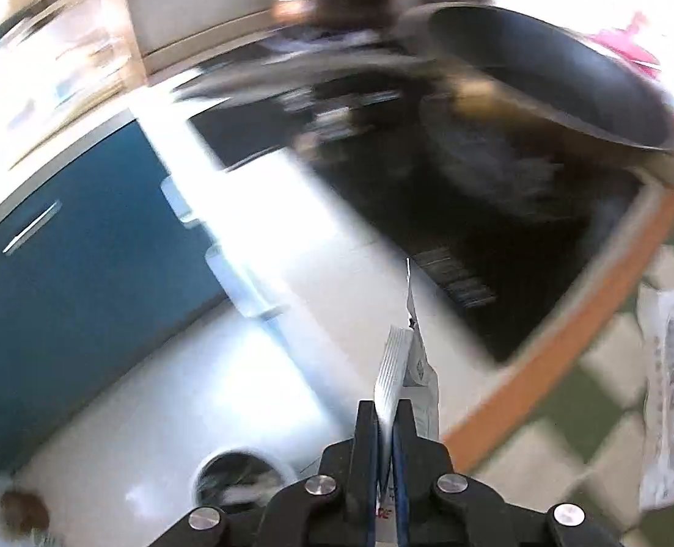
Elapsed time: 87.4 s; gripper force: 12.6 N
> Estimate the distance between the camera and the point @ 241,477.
Approx. 753 millimeters.
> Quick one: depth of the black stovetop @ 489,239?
Approx. 372 millimeters.
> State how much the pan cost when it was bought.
I can't tell from the photo how much the pan cost.
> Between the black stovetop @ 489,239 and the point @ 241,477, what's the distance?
Approx. 746 millimeters.
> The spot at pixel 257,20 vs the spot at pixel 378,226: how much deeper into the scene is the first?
Approx. 294 millimeters.
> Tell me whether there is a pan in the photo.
Yes, there is a dark pan at the upper right.
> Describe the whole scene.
This is a blurry, tilted view of a kitchen, with a dark pan by a black stovetop on a light counter. Blue cabinet fronts and a pale floor are on the left, and a green and cream checkered surface is at the lower right. At the bottom, a black gripper holds a thin, whitish, crumpled item.
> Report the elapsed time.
The elapsed time is 87.4 s.
